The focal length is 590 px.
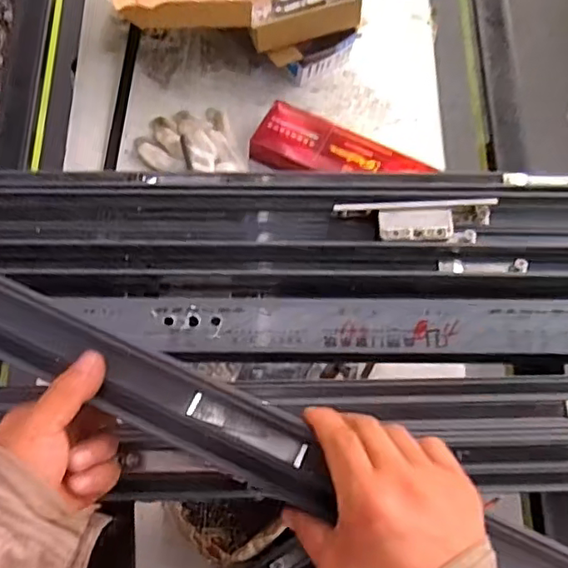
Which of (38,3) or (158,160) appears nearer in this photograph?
(38,3)

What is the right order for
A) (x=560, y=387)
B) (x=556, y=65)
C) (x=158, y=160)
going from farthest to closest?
(x=556, y=65) → (x=158, y=160) → (x=560, y=387)

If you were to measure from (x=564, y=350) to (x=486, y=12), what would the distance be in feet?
1.425

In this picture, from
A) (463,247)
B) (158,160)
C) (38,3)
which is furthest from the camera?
(158,160)

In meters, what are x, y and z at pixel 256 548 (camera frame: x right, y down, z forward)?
(-0.033, 0.309, 0.671)

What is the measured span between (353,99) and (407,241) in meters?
0.481

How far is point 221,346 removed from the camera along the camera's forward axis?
0.532 meters

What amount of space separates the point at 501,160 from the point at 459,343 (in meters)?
0.254

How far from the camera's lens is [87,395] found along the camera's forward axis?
367 millimetres

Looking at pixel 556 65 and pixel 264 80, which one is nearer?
pixel 264 80

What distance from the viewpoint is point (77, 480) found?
37.6 centimetres

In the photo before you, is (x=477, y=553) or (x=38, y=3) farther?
(x=38, y=3)

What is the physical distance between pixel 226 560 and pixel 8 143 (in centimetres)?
52.9

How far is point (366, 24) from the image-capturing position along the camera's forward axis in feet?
3.368

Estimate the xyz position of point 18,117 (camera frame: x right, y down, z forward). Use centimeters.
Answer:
(-30.1, -18.7, 66.1)

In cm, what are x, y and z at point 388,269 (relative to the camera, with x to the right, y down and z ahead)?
(10.1, -1.3, 59.4)

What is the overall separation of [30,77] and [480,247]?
531 millimetres

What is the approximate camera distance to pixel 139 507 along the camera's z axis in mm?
748

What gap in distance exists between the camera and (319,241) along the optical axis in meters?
0.592

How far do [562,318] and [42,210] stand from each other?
0.508m

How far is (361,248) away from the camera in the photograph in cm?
59.2

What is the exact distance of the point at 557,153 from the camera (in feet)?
5.761

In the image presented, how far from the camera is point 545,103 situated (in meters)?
1.755
